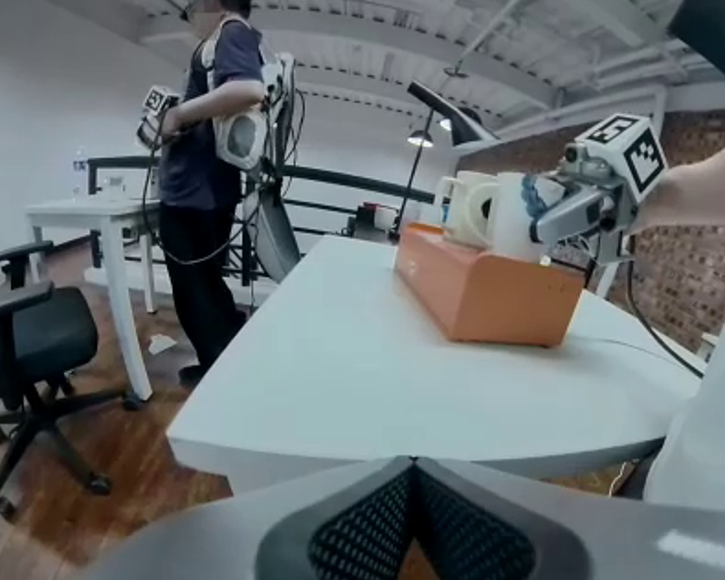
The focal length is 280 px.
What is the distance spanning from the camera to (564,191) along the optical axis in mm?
239

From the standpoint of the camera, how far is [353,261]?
46.1 centimetres

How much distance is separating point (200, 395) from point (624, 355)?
45.5 cm

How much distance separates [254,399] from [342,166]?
598.0cm

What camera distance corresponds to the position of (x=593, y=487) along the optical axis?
83.4 centimetres

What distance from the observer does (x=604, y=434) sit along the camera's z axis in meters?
0.13

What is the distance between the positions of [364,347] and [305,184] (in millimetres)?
4987

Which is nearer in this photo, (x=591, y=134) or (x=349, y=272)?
(x=591, y=134)

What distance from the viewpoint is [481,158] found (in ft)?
17.21

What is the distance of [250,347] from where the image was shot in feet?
0.60

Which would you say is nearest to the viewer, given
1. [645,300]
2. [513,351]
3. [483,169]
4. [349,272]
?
[513,351]

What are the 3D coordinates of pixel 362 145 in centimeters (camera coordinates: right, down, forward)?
(-6.2, -294.6, 545.5)

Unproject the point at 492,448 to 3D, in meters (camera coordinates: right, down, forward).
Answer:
(0.066, 0.083, 0.119)

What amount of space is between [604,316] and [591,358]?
1.075 ft

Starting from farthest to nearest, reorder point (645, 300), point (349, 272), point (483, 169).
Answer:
point (483, 169), point (645, 300), point (349, 272)

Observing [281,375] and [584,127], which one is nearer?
[281,375]

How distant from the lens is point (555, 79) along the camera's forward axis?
2.66 m

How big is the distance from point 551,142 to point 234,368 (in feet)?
14.50

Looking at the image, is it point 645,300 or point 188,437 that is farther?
point 645,300

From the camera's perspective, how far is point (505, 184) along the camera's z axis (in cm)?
25.0

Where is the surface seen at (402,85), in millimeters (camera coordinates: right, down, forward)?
(601, -3721, 4460)

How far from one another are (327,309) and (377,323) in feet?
0.16

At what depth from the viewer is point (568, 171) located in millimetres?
261
